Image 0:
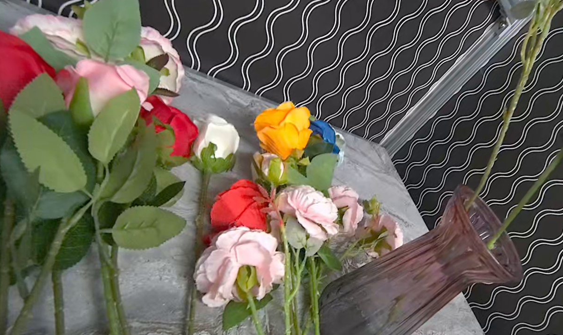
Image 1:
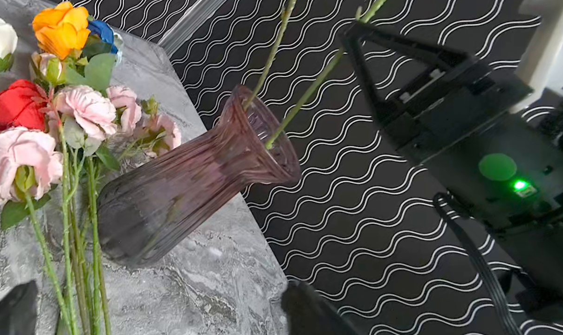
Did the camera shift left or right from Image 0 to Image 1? right
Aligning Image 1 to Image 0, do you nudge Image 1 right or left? right
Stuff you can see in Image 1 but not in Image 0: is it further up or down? down
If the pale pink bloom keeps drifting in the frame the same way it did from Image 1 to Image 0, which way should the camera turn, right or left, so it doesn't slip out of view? right
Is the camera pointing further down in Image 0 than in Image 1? no
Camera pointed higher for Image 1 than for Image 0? no
